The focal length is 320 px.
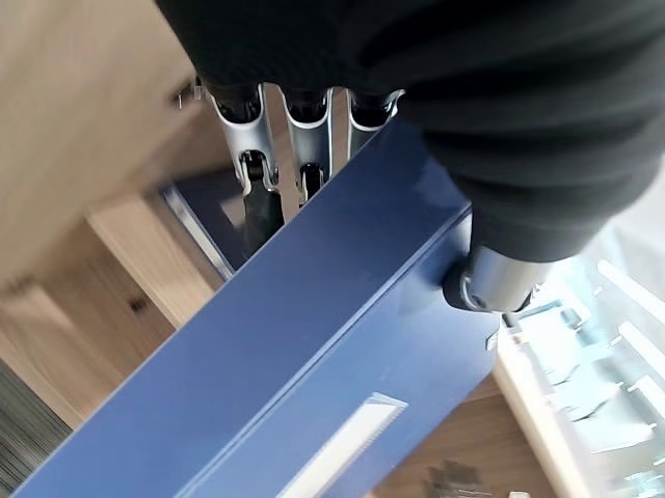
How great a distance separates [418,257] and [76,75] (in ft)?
0.878

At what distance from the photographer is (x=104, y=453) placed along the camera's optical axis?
0.091 metres

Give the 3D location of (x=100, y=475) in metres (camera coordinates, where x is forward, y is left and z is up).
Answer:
(0.090, 0.065, -0.058)

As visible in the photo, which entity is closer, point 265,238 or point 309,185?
point 265,238

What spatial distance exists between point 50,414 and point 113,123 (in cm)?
62.5

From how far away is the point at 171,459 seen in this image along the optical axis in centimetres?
8.9

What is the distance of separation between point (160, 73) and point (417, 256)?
0.885ft

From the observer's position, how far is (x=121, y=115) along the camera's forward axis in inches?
10.90

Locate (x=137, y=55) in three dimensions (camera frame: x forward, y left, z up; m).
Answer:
(0.226, 0.138, 0.146)

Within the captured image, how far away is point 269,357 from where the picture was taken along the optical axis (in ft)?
0.299

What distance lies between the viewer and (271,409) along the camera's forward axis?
0.090m

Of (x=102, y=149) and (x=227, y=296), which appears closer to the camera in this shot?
(x=227, y=296)

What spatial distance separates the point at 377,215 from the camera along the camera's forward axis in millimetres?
96

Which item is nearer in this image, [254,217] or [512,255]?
[512,255]

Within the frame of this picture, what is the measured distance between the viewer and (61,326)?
616 millimetres

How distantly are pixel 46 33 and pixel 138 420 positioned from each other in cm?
22.8

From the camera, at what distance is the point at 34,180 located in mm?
298
